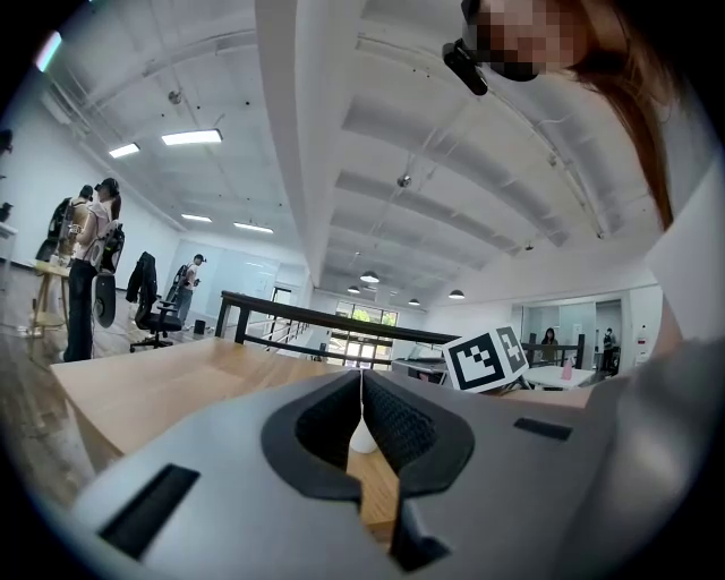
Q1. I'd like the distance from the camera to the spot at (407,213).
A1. 421.1 centimeters

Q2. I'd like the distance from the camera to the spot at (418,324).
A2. 722.5 centimeters

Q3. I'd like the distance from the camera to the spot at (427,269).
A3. 680.8 centimeters

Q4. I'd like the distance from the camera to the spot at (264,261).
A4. 564.2 centimeters

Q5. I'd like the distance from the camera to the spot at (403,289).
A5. 726.1 centimeters

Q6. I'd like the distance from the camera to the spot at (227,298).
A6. 91.0 centimeters

